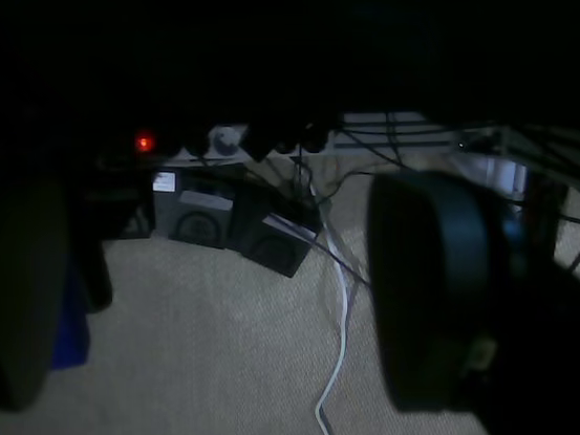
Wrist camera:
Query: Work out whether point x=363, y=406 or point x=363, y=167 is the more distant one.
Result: point x=363, y=406
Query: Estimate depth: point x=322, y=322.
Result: 1.047 metres
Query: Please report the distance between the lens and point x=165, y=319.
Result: 1.044 metres
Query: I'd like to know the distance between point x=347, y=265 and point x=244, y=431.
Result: 0.413 metres
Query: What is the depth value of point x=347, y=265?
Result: 0.988 metres
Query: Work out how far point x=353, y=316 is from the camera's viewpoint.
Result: 1.047 metres
